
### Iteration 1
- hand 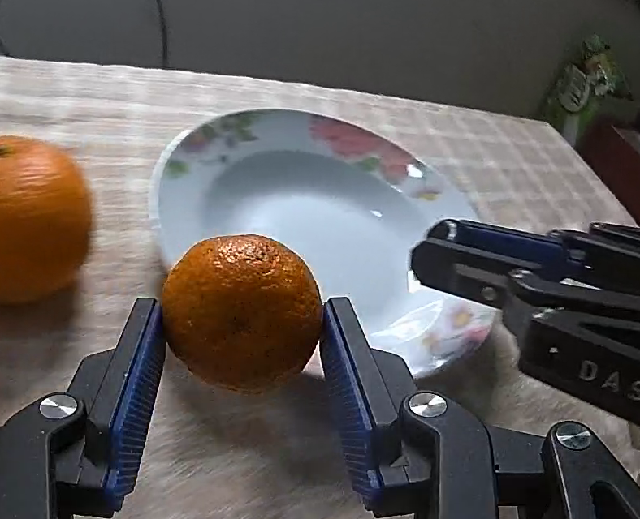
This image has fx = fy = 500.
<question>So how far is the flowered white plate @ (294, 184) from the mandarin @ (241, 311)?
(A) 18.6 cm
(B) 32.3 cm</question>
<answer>A</answer>

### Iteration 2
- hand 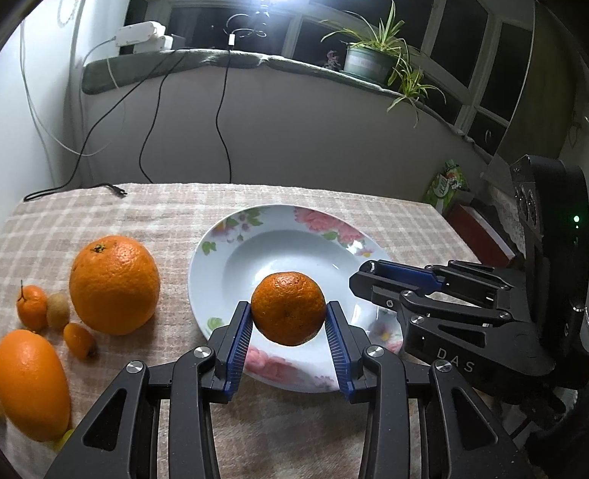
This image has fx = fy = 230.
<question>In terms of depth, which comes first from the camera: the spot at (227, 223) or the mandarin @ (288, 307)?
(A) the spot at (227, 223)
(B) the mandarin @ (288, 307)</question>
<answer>B</answer>
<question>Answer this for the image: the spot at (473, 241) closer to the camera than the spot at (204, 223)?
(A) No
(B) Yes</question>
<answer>A</answer>
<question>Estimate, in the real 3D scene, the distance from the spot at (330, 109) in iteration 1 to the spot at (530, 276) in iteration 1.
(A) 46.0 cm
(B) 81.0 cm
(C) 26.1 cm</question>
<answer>C</answer>
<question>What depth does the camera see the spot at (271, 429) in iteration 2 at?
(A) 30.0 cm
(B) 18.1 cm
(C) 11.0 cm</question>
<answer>C</answer>
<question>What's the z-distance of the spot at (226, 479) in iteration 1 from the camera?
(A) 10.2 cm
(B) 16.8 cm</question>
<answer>B</answer>
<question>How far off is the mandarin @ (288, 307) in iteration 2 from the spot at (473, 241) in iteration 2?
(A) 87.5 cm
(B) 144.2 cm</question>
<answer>A</answer>
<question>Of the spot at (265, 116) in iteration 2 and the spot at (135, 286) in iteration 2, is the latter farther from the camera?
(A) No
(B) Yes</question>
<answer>A</answer>
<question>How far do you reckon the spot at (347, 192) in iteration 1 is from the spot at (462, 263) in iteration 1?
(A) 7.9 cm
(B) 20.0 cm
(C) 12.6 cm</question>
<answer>C</answer>
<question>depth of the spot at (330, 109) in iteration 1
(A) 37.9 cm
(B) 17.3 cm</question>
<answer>A</answer>
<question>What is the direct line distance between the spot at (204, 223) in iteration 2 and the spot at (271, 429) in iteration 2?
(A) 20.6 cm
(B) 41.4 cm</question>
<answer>A</answer>
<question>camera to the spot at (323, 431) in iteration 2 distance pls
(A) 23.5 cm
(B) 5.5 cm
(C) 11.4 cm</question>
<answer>C</answer>
